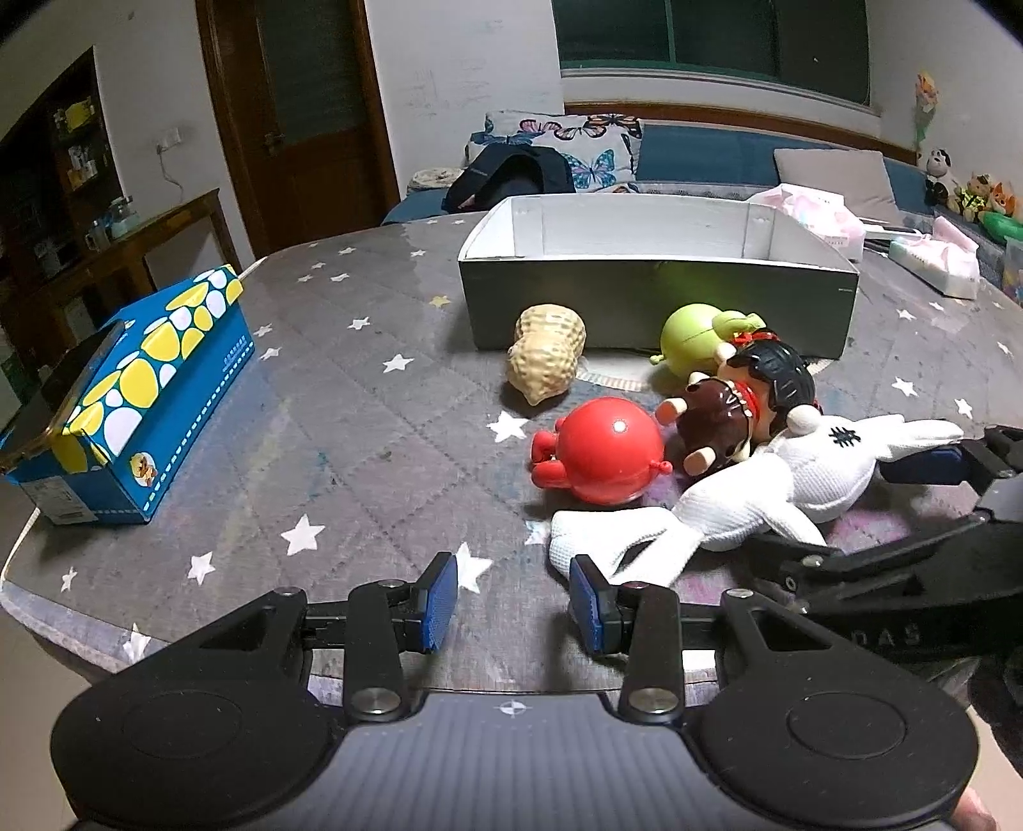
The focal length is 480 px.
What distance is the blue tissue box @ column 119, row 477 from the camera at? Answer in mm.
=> approx. 222 millimeters
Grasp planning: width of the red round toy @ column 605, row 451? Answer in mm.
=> approx. 55 millimeters
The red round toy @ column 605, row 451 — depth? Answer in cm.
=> approx. 19.5 centimeters
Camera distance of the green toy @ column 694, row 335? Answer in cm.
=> approx. 25.4 centimeters
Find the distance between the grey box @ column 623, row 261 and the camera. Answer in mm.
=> approx. 277 millimeters
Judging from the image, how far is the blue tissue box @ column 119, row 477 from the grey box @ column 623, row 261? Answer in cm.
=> approx. 35.1 centimeters
